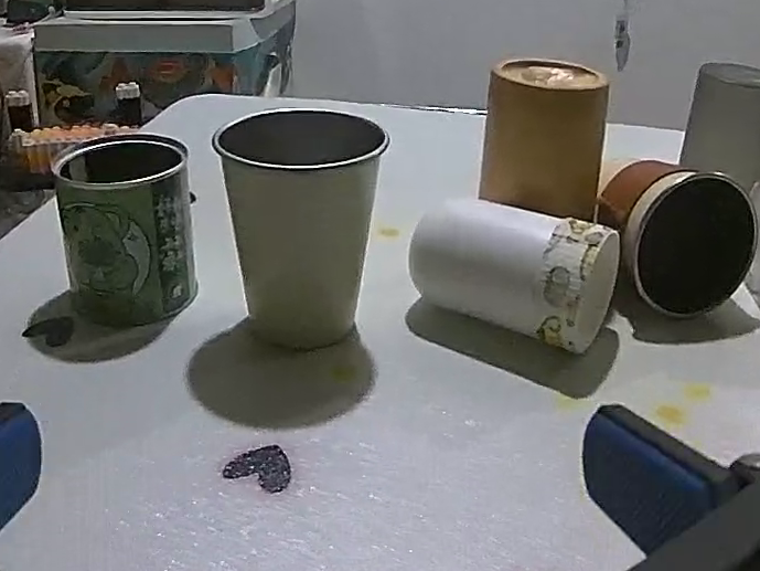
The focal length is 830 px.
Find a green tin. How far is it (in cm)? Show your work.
Position in the image: (125, 228)
Endpoints: (62, 239), (192, 222)
Apparent span = √((192 - 62)² + (239 - 222)²) = 131 px
Physical span ≈ 6.8 cm
Depth = focal length × physical span / apparent span = 830 × 6.8 / 131 = 43.1 cm
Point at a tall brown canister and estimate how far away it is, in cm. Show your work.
Position in the image: (547, 137)
Endpoints: (484, 130), (604, 143)
Apparent span = √((604 - 484)² + (143 - 130)²) = 121 px
Physical span ≈ 6.6 cm
Depth = focal length × physical span / apparent span = 830 × 6.6 / 121 = 45.3 cm
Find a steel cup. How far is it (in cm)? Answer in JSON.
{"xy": [299, 225], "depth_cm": 36.6}
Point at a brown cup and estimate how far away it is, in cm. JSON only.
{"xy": [683, 222], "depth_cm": 40.3}
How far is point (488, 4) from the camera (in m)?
1.25
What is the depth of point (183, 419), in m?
0.35
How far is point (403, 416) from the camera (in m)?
0.35
